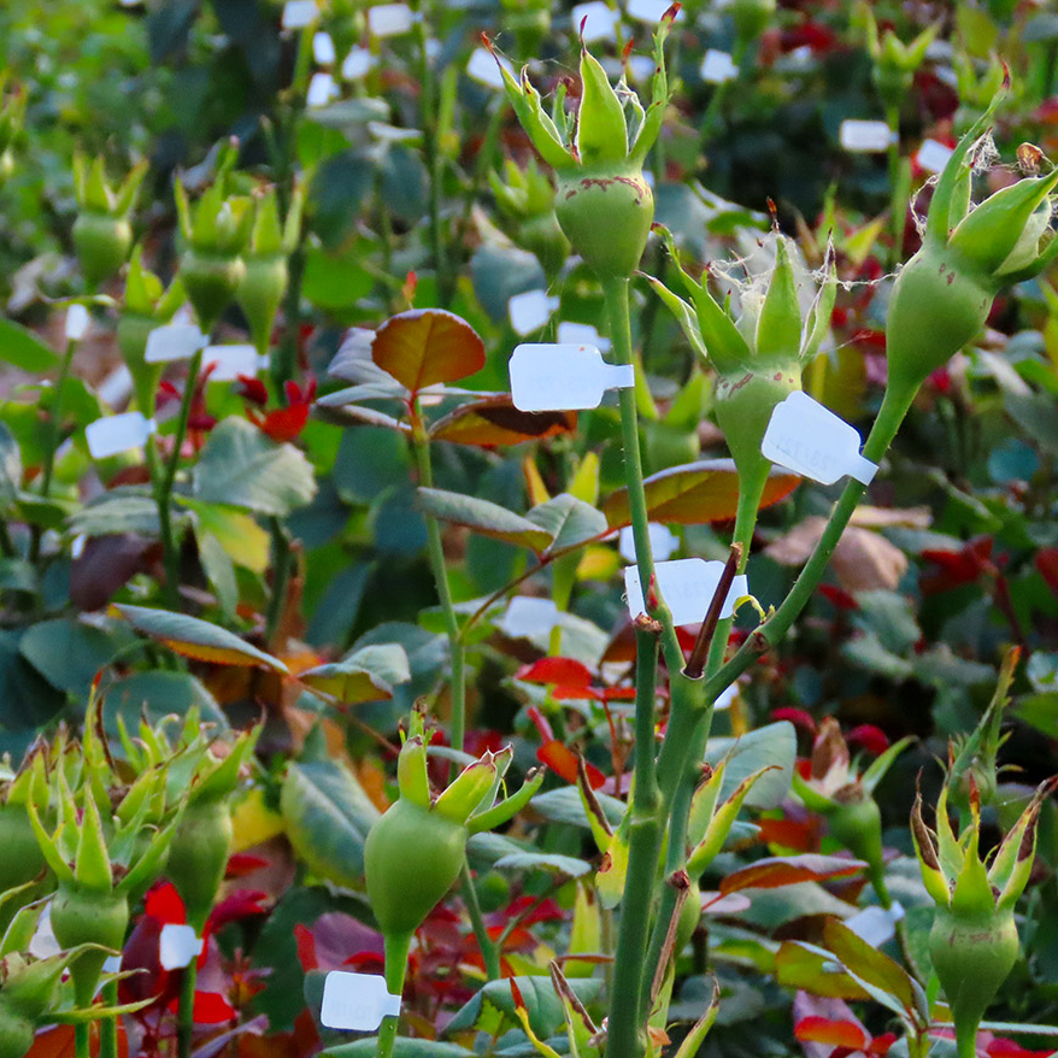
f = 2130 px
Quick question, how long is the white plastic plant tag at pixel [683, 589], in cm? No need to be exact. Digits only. 3
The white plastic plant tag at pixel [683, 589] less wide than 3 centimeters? Yes
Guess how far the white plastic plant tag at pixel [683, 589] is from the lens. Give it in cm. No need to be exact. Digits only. 48
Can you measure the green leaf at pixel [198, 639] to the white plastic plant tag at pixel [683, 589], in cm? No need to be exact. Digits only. 16
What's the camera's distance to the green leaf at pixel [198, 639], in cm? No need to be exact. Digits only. 58
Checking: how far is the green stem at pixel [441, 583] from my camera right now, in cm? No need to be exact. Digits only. 61
